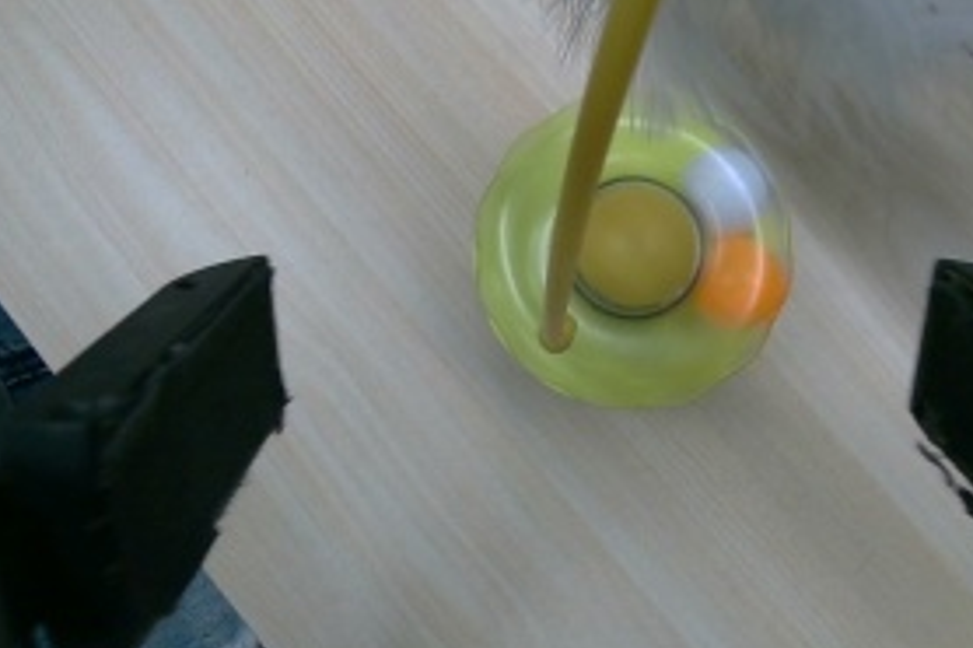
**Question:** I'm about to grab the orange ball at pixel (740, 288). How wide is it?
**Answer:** 1.0in

